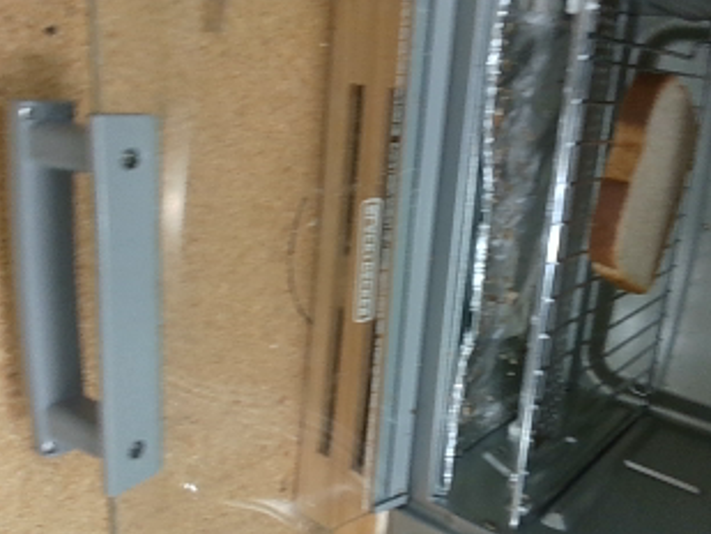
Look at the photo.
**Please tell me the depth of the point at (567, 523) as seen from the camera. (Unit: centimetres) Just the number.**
37.7

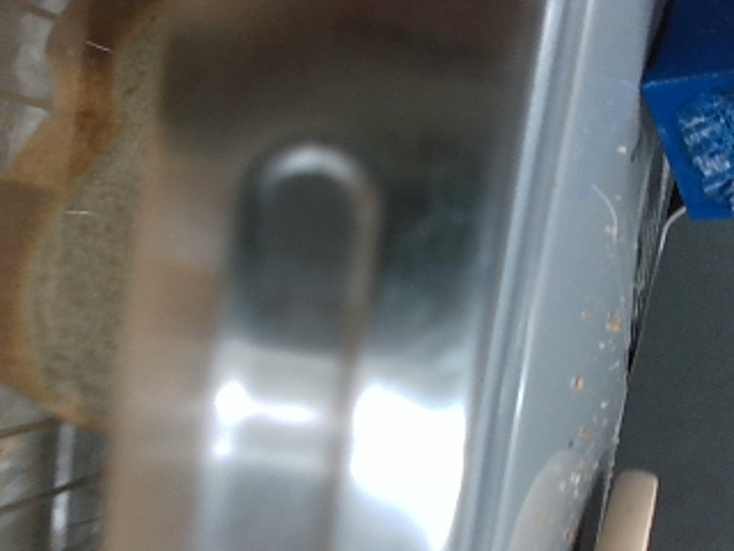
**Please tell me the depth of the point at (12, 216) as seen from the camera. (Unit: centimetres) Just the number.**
13.8

